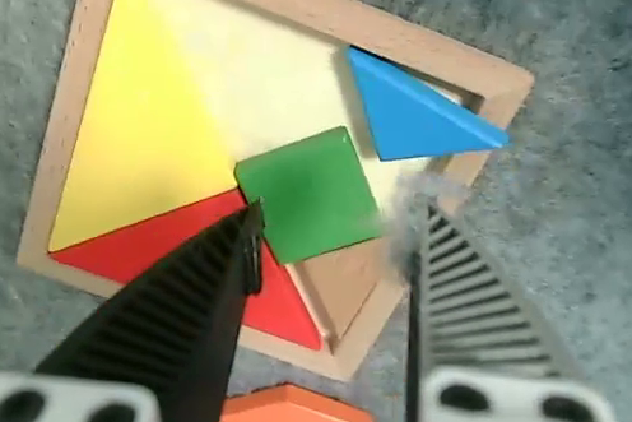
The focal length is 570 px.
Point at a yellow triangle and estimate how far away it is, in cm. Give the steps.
Location: (150, 157)
Edges: (86, 107), (221, 143)
Span in the image = sqrt((221 - 86)^2 + (143 - 107)^2) = 140 px
Actual span ≈ 4.0 cm
Distance = focal length * actual span / span in the image = 570 * 4.0 / 140 = 16.3 cm
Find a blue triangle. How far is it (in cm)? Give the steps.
Location: (412, 119)
Edges: (389, 160), (432, 88)
Span in the image = sqrt((432 - 389)^2 + (160 - 88)^2) = 84 px
Actual span ≈ 2.3 cm
Distance = focal length * actual span / span in the image = 570 * 2.3 / 84 = 15.6 cm
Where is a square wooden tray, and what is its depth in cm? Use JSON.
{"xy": [352, 310], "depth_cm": 18.8}
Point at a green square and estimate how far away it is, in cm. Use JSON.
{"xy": [310, 182], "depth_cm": 16.9}
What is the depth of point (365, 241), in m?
0.177
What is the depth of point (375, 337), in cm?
19.3
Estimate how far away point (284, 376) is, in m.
0.215
